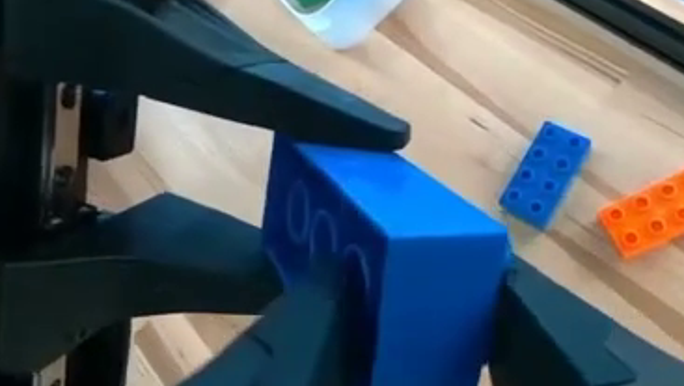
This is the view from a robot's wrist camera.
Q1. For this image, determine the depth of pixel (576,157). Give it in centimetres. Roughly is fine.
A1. About 38 cm

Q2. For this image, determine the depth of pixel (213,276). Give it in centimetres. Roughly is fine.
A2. About 14 cm

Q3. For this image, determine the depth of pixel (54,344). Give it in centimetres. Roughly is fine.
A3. About 14 cm

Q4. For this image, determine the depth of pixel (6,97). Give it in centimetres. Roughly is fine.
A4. About 13 cm

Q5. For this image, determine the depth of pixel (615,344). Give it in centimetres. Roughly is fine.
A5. About 7 cm

